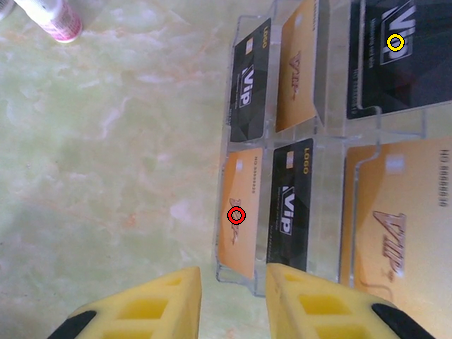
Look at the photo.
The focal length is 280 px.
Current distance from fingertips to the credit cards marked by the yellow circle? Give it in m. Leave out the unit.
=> 0.139
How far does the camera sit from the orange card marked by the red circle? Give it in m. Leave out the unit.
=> 0.202
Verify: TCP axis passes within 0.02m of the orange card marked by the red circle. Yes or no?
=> No.
